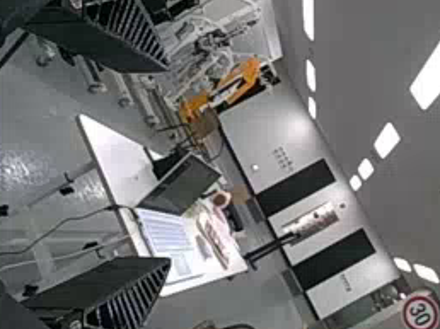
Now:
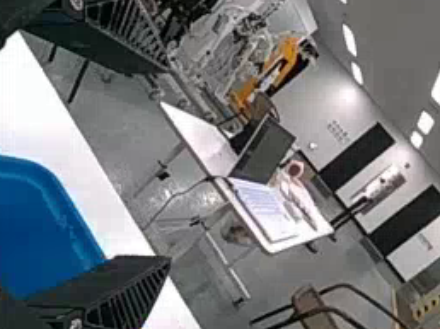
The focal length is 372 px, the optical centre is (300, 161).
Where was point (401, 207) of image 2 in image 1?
[329, 245]
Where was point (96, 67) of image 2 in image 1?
[34, 47]
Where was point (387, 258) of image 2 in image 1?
[307, 292]
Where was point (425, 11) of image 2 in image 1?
[381, 68]
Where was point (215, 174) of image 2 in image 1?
[121, 204]
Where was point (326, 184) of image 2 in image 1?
[261, 208]
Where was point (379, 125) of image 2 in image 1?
[323, 161]
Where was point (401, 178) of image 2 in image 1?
[334, 216]
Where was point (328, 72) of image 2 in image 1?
[283, 101]
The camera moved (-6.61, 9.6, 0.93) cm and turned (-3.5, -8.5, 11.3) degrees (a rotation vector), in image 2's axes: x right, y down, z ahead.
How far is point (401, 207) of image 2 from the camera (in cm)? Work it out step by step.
In image 1: (329, 245)
Lens distortion: small
Without the rotation = (329, 245) rotated by (3.5, 8.5, -11.3) degrees = (399, 211)
Shift in y = 211 − 207 = 4 px, too small to triangulate
Depth by eye ≈ 919.7 cm
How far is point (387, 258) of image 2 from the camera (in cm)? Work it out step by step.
In image 1: (307, 292)
Lens distortion: small
Without the rotation = (307, 292) rotated by (3.5, 8.5, -11.3) degrees = (385, 260)
Shift in x = 385 − 387 = -2 px, too small to triangulate
Depth by eye ≈ 917.1 cm
